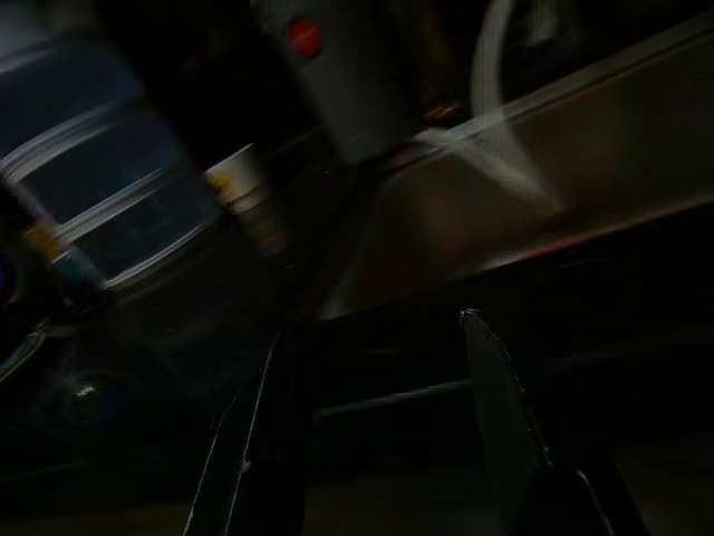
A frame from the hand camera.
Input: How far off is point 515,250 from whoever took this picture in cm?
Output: around 57.6 cm
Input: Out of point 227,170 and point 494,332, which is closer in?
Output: point 494,332
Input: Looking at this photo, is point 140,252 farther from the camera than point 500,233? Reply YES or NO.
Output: YES
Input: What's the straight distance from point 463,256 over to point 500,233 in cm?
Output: around 5.5 cm
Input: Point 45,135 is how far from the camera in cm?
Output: around 59.3 cm
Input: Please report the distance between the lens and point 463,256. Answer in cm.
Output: around 59.4 cm
